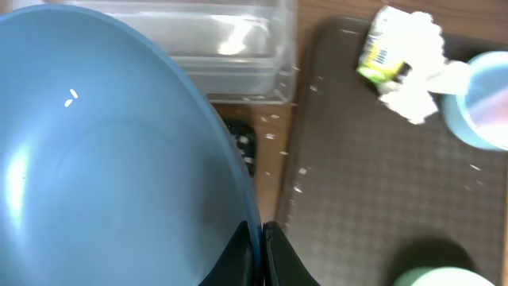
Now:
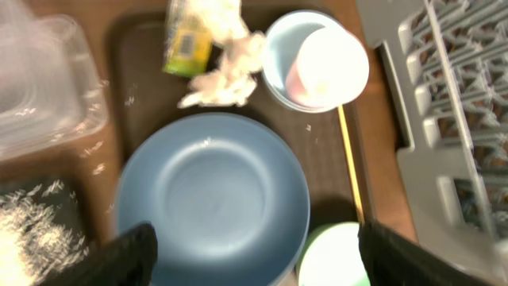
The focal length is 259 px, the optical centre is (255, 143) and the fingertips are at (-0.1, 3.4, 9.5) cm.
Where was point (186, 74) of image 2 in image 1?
[377, 79]
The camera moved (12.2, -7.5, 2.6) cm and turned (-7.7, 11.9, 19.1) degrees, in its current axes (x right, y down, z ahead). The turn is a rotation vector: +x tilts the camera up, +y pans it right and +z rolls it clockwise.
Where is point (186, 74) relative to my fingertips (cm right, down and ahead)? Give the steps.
Same point in image 1: (377, 79)
Lens distortion: small
Corrected for the turn = (377, 79) rotated by (7.7, -11.9, -19.1) degrees = (289, 19)
Parallax in x = 289 - 186 = 103 px
Pixels from centre = 289 - 255 = 34 px
Depth = (focal length * move right - pixels from centre * move ahead) / parallax = (259 * 12.2 - 34 * 2.6) / 103 = (3159.8 - 88.4) / 103 = 3071.4 / 103 = 29.8 cm
Right of the camera = (x - centre x) * depth / focal length = (186 - 255) * 29.8 / 259 = -7.9 cm
Down from the camera = (y - centre y) * depth / focal length = (74 - 143) * 29.8 / 259 = -7.9 cm
From the fingertips = (right, down, depth) - fingertips = (-7.9, -7.9, 29.8) - (-0.1, 3.4, 9.5) = (-7.8, -11.3, 20.3) cm
Between the fingers? no
